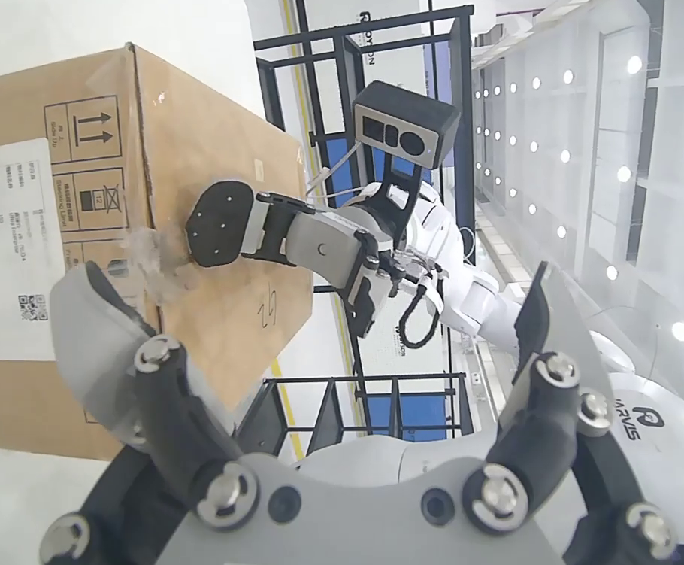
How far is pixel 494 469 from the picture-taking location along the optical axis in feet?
0.209

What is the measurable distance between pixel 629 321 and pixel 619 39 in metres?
4.056

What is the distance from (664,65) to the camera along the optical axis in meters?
3.924

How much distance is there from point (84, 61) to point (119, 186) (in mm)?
70

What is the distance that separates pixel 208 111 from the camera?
9.96 inches

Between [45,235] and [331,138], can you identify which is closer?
[45,235]

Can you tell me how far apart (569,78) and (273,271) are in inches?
277.59

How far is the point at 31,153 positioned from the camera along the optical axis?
0.199m

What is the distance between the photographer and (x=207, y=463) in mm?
67

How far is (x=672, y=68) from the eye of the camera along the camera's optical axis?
3841 mm

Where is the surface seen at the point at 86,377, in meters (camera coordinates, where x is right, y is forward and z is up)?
(-0.055, 0.080, -0.020)

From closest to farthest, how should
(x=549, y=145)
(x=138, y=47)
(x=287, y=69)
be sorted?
(x=138, y=47)
(x=287, y=69)
(x=549, y=145)

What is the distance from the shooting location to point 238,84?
0.629m

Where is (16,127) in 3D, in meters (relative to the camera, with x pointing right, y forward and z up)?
(-0.186, 0.197, 0.087)

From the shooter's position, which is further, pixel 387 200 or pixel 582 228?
pixel 582 228

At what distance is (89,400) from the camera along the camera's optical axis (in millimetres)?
80

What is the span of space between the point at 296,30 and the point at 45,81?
3155 millimetres

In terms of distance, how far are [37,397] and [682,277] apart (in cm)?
623.1

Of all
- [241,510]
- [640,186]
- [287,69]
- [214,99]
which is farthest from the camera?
[640,186]

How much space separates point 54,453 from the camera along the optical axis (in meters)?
0.236

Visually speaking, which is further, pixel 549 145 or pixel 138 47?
pixel 549 145

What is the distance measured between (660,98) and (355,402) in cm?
550.0

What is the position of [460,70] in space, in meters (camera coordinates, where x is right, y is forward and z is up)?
(0.322, 0.912, 0.578)
